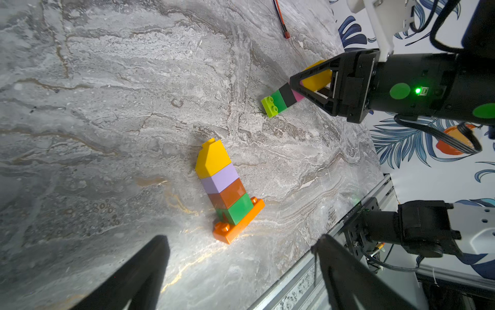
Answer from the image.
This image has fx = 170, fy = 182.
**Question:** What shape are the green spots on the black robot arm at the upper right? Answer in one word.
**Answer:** Round

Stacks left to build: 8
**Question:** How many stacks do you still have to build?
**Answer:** 8 stacks

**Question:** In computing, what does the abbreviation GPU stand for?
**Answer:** Graphics processing unit

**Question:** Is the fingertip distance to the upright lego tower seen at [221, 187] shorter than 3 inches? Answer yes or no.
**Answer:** No.

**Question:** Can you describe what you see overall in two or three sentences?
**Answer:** A stack of colourful toy bricks stands on a grey, marble-patterned surface. At the upper right, a black robot arm holds another short stack of bricks in its gripper. Behind the arm is white fabric printed with blue leaves, and a metal rail runs along the edge of the surface.

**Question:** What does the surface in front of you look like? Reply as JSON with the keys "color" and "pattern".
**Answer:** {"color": "grey", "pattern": "marbled"}

